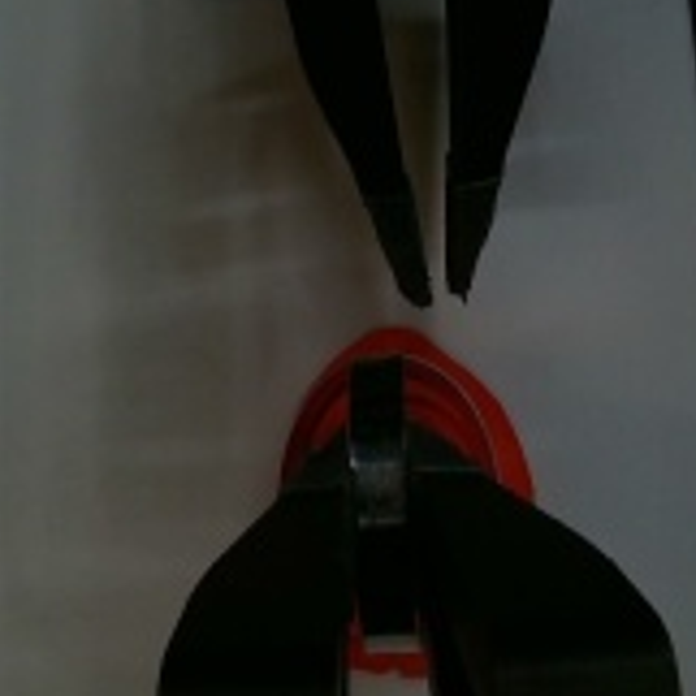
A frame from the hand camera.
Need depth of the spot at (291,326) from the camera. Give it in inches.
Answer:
9 inches.
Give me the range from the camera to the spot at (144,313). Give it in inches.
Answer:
It's roughly 9 inches from the lens.
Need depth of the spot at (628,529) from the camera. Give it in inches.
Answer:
It's about 8 inches away.
